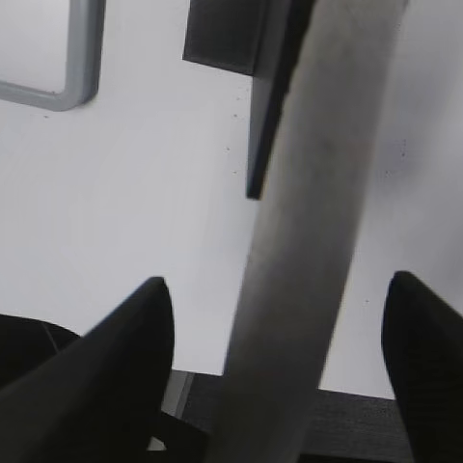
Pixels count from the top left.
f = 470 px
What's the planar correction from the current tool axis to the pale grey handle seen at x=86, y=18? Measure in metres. It's 0.075 m to the left and 0.065 m up.
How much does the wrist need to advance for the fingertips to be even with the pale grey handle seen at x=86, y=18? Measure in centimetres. It's 10.6 cm.
